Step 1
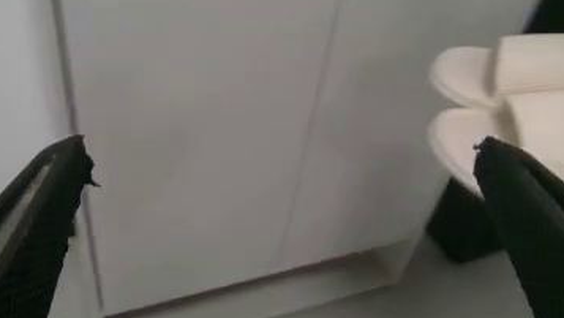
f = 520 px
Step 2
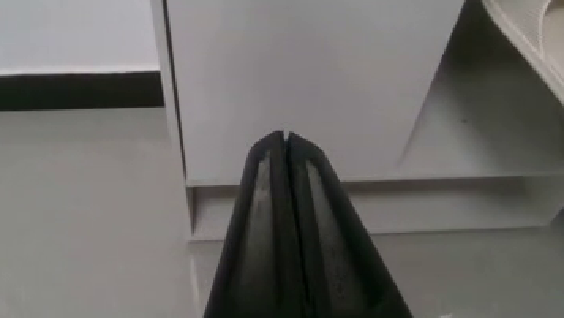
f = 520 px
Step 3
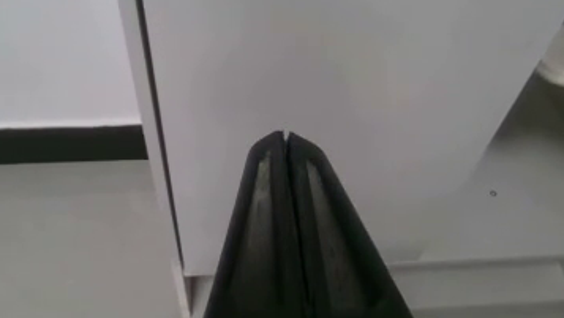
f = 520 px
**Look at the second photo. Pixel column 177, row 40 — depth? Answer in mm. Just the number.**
361

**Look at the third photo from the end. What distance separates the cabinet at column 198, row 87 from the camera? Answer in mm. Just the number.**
376

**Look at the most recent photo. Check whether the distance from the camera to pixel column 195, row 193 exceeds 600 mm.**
no

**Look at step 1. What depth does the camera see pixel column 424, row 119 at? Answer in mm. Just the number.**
538

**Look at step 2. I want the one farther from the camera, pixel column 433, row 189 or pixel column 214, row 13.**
pixel column 433, row 189

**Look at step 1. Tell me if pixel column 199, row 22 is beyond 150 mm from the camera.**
yes

